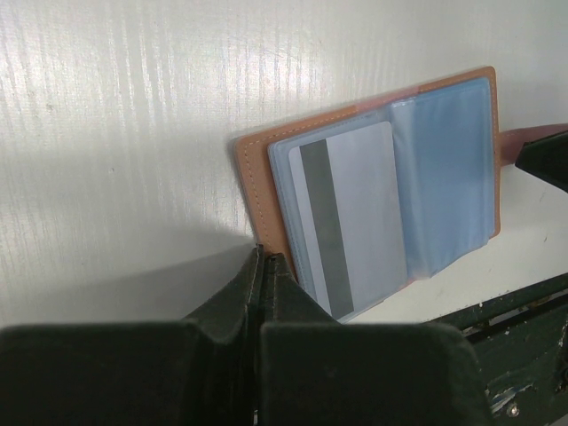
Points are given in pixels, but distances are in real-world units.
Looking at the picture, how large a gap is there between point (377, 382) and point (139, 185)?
0.370ft

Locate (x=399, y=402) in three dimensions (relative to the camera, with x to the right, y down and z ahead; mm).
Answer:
(10, 16, 29)

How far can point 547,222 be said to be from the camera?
25.7 centimetres

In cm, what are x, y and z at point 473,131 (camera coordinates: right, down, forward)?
(10.2, -4.7, 18.8)

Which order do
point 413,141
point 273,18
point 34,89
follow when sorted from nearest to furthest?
point 34,89 < point 273,18 < point 413,141

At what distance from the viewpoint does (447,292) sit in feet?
0.716

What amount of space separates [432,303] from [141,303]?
16.8 centimetres

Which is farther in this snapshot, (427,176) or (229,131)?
(427,176)

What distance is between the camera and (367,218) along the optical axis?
163mm

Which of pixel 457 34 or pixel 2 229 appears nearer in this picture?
pixel 2 229

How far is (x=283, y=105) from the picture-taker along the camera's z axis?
0.464 ft

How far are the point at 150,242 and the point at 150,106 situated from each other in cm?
4.8

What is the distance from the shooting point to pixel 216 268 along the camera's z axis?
0.142m

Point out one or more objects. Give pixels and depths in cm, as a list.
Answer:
- holder [267,160]: 13.9 cm
- pale grey card [351,217]: 15.8 cm

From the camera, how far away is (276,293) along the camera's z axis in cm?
9.6

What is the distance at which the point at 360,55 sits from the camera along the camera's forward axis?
0.154 meters

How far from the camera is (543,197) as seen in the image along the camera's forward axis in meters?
0.248

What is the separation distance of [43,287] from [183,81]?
0.084 meters
